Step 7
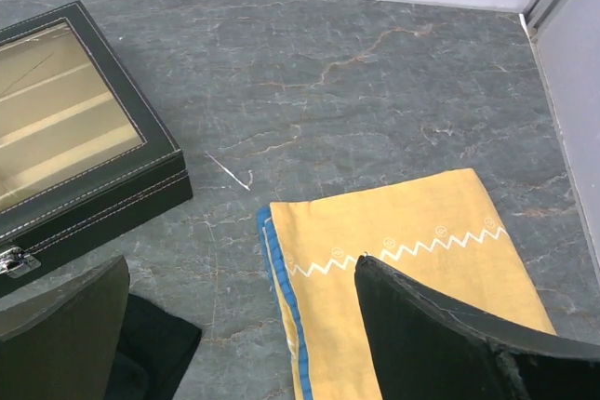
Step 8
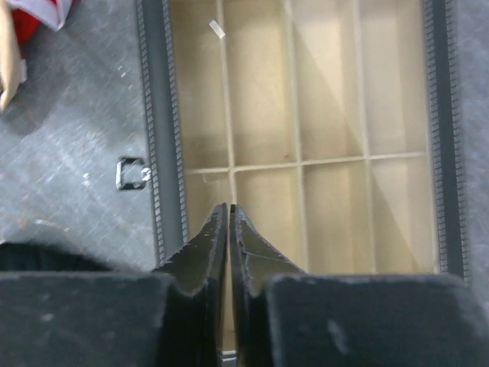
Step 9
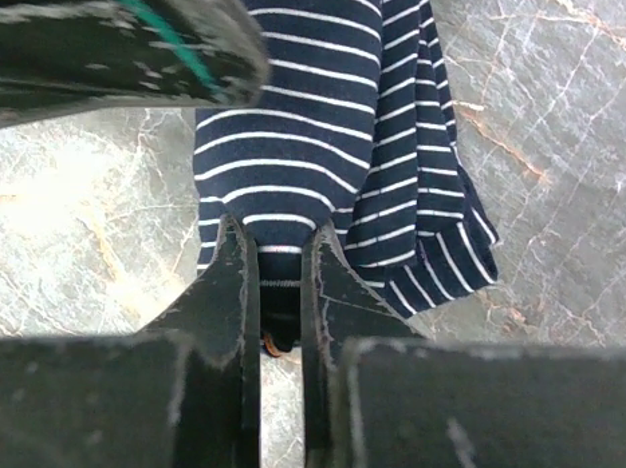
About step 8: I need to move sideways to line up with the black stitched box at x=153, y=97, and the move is 5.7 centimeters left.
